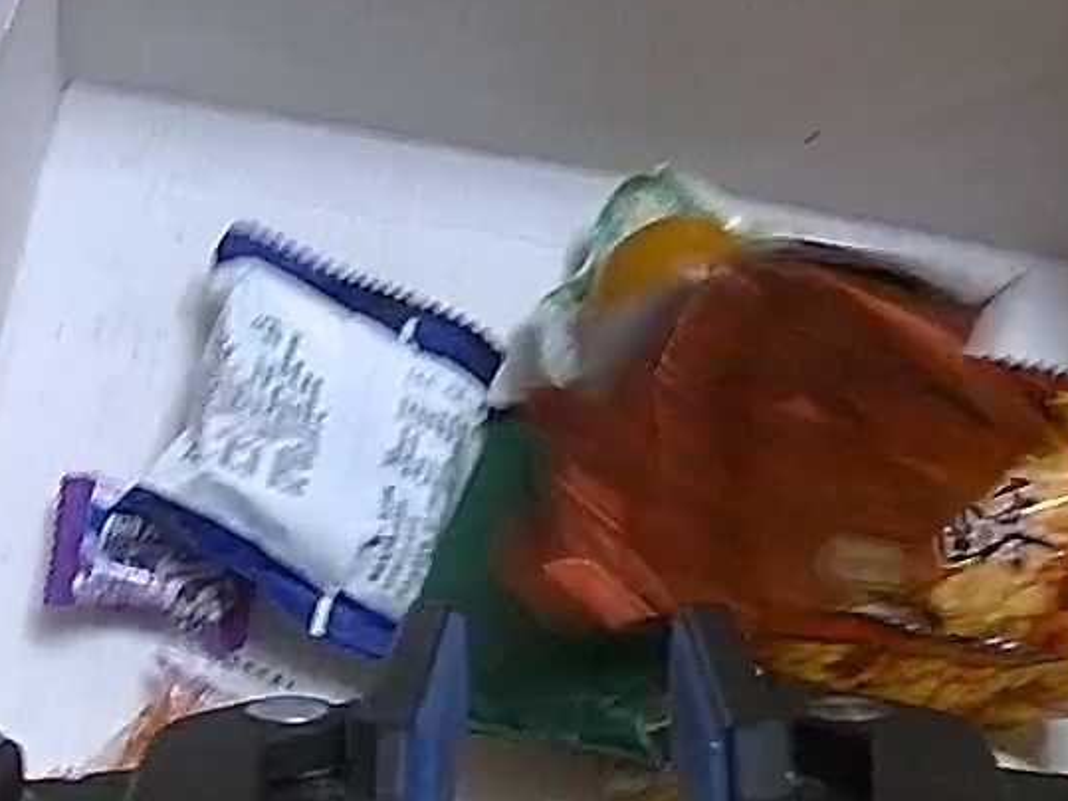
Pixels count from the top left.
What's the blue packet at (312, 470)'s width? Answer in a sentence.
I'd estimate 5.2 centimetres.
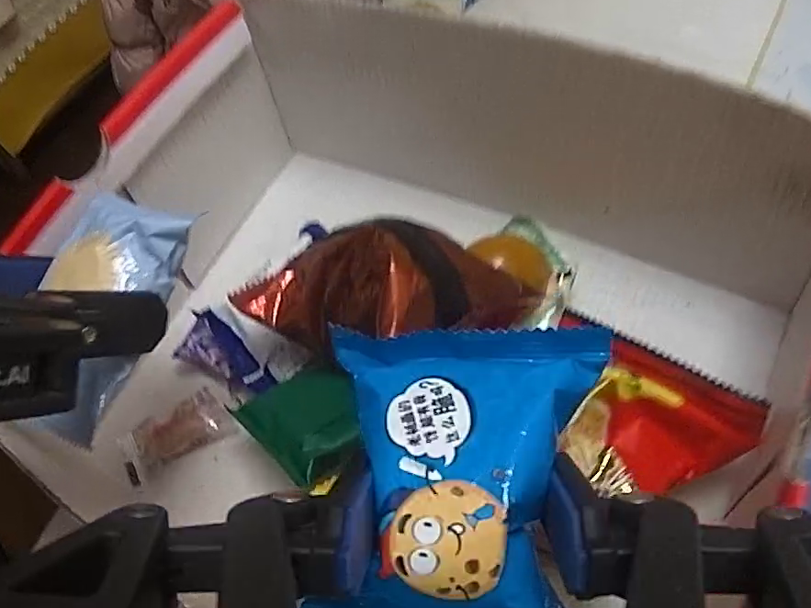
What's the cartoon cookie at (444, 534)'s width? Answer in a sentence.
I'd estimate 2.4 centimetres.
